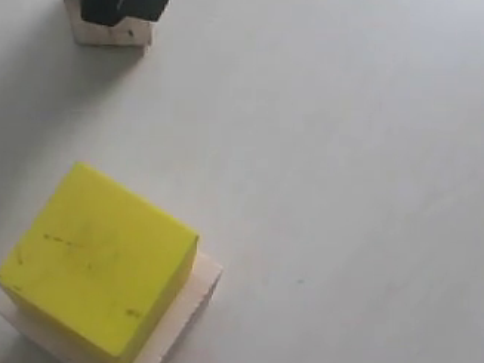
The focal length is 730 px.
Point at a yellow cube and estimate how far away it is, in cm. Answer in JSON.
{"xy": [102, 261], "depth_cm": 28.5}
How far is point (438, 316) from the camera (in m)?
0.429
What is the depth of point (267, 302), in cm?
42.7
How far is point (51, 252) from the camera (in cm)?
28.5
